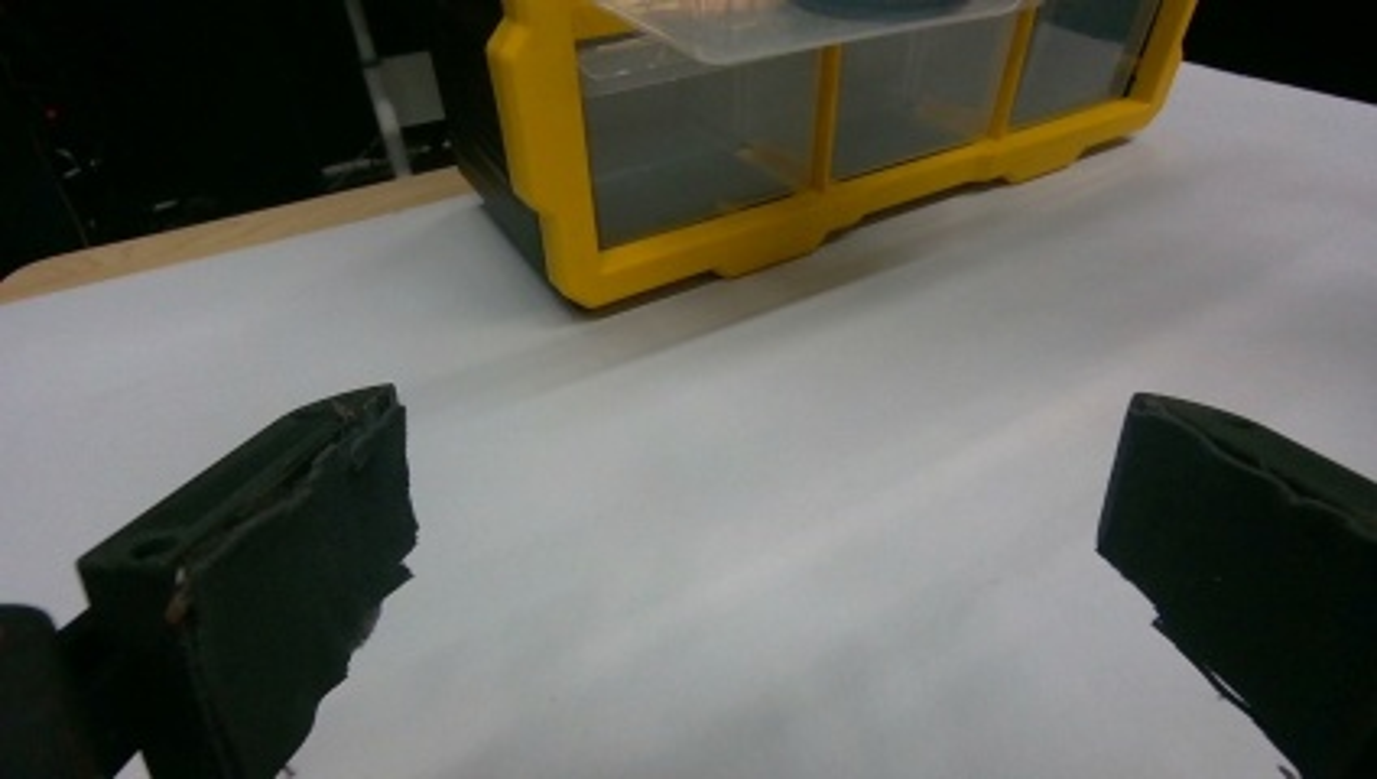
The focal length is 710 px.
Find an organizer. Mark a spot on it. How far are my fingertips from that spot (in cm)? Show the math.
Where the fingertips would meet: pixel (748, 436), depth ~ 11.4 cm
Organizer: pixel (732, 245), depth ~ 31.0 cm
Forward = object depth - fingertip depth = 31.0 - 11.4 = 19.6 cm
Right of the fingertips ~ 0.9 cm
Down from the fingertips ~ -7.1 cm
Straight-line distance = sqrt(forward**2 + right**2 + down**2) = sqrt(19.6**2 + 0.9**2 + (-7.1)**2) = 20.9 cm
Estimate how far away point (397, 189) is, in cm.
42.2
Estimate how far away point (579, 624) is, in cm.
18.9
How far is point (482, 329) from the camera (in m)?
0.30
